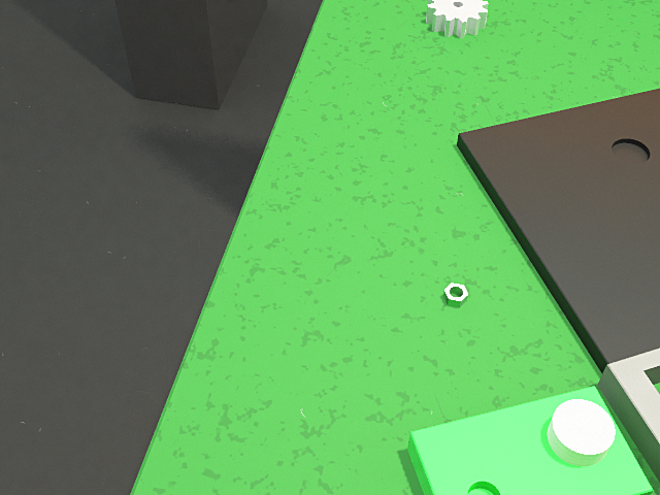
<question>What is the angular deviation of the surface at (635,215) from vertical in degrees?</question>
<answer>about 90°</answer>
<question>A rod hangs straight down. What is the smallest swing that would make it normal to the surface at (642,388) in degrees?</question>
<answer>about 0°</answer>
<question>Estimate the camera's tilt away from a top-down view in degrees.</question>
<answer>about 41°</answer>
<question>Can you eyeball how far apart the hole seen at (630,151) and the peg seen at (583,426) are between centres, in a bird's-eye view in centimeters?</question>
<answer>about 18.2 cm</answer>
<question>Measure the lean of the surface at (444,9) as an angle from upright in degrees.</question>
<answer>about 89°</answer>
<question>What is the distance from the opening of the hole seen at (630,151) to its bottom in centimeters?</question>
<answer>about 0.3 cm</answer>
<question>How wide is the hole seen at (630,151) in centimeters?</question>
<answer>about 2.0 cm</answer>
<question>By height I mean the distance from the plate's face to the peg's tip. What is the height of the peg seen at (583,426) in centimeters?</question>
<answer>about 1.0 cm</answer>
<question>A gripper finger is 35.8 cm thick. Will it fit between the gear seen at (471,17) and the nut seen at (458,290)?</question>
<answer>no</answer>
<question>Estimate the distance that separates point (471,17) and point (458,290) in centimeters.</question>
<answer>about 20.9 cm</answer>
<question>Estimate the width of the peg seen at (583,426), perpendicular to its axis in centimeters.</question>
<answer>about 2.3 cm</answer>
